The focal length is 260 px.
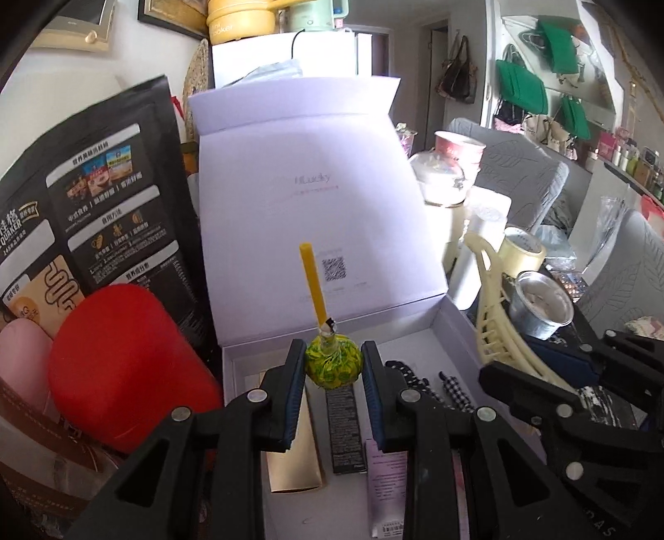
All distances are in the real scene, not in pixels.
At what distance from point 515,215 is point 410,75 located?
287.4 centimetres

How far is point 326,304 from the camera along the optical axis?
21.6 centimetres

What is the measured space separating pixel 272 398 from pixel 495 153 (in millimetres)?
752

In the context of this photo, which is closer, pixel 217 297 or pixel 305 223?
pixel 217 297

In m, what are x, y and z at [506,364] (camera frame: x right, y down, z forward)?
(0.082, 0.039, 0.094)

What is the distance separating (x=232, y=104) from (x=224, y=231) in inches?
5.33

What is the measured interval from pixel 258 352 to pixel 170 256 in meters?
0.11

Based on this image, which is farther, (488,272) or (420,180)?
(420,180)

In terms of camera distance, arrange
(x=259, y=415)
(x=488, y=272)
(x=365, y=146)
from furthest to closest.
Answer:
(x=365, y=146), (x=488, y=272), (x=259, y=415)

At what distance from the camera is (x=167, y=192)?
0.16 metres

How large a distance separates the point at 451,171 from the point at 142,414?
335 mm

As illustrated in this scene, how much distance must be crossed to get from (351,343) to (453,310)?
16.7 cm

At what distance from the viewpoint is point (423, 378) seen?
0.714 ft

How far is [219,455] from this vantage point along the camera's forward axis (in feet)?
0.17

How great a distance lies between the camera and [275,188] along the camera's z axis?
0.22 meters

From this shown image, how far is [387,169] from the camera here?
245 mm

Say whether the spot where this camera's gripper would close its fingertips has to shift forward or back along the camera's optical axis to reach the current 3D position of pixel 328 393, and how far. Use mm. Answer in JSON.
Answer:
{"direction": "forward", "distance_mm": 74}

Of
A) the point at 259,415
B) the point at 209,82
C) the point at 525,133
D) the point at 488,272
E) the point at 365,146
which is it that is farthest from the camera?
the point at 525,133

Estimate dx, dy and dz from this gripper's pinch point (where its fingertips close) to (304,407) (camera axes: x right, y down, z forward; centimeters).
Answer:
(-1.9, 5.8, 4.1)

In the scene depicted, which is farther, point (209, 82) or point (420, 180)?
point (209, 82)

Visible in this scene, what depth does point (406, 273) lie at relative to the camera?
23.2 centimetres

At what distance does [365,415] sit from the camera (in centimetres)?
20.6

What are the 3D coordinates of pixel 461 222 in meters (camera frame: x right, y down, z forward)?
(0.154, -0.069, 0.266)

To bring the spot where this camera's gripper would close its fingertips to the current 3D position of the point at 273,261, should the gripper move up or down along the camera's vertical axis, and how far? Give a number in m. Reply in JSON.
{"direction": "up", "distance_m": 0.052}

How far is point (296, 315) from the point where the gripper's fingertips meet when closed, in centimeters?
8.6

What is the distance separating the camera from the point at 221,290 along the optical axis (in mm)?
202

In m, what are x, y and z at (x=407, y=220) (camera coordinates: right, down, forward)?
(0.076, -0.060, 0.240)
